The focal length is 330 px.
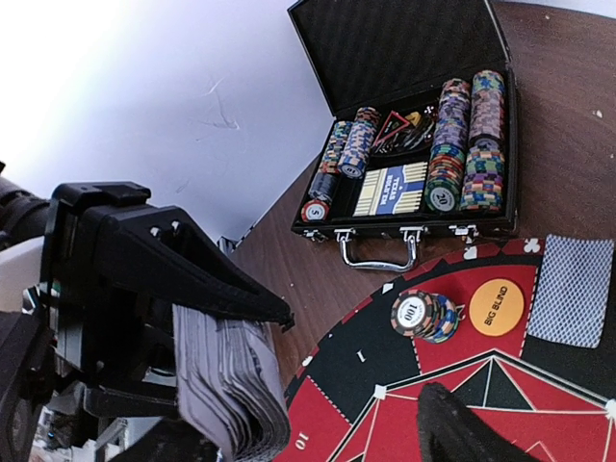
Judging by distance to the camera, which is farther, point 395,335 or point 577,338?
point 395,335

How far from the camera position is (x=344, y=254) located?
381 mm

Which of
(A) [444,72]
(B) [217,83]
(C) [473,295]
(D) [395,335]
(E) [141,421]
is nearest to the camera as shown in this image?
(C) [473,295]

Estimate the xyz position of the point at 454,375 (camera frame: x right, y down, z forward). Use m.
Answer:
(0.118, 0.123, 0.236)

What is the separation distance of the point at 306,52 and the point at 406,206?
320mm

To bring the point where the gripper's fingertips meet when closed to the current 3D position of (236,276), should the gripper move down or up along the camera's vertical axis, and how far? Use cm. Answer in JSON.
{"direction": "up", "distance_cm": 3.3}

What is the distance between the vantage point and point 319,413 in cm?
31.0

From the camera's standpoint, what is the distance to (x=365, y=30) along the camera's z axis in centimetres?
41.0

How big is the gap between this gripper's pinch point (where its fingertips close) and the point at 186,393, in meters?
0.040

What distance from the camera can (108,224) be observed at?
9.7 centimetres

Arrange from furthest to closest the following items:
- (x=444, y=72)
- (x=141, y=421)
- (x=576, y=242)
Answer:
(x=141, y=421)
(x=444, y=72)
(x=576, y=242)

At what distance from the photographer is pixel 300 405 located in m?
0.332

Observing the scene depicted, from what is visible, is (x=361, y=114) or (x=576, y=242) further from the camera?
(x=361, y=114)

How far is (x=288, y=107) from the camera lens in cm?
58.2

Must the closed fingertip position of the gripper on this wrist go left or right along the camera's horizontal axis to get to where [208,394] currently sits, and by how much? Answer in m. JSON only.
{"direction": "left", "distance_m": 0.031}

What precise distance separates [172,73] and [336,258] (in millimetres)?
411

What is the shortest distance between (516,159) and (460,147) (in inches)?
2.38

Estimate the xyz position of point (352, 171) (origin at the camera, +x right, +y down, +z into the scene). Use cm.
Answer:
(5.3, -7.5, 42.9)

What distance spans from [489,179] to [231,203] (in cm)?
52.1

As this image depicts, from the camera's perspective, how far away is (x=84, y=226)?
9.6 centimetres

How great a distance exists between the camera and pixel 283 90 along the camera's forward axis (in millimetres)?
561

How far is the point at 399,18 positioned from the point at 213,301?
0.428m

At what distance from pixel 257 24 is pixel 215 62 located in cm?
9.7

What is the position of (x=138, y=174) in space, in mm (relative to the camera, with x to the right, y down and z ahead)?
(-337, -103, 565)

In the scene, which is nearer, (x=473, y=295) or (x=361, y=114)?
(x=473, y=295)

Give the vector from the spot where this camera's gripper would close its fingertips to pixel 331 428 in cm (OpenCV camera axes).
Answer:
(1.8, 15.0, 19.8)

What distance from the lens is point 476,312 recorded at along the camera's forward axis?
0.246m
